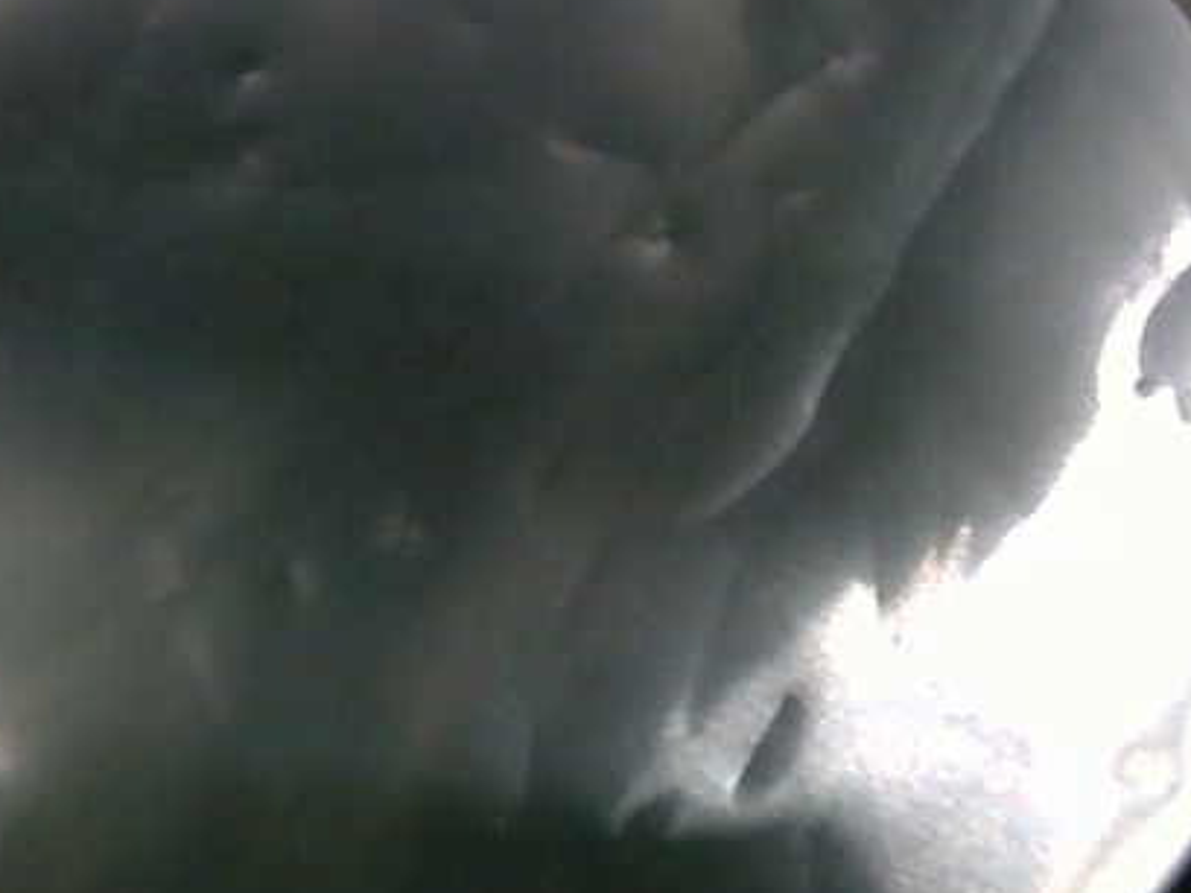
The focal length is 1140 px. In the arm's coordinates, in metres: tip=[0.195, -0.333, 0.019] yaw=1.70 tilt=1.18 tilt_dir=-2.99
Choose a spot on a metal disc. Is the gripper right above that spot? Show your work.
Metal disc: pixel (564, 488)
Going straight down, the gripper lands at: (585, 662)
Error right in the image ≈ 0.006 m
Error up in the image ≈ -0.007 m (measured parallel to the ground, though from here the point appears above the landing spot)
Image right, in the arm's axes = (cos(yaw), sin(yaw)) = (cos(1.70), sin(1.70)) = (-0.129, 0.992)
Image up, in the arm's axes = (-sin(yaw), cos(yaw)) = (-0.992, -0.129)
Move = error right · image right + error up · image up = 0.006 · (-0.129, 0.992) + (-0.007) · (-0.992, -0.129) = (0.006, 0.007) m
Target = tip + move = (0.195, -0.333) + (0.006, 0.007) = (0.201, -0.326) m
Distance to move = √(0.006² + 0.007²) = 0.009 m
Lined up (within 0.02 m)? 0.009 < 0.02, so yes
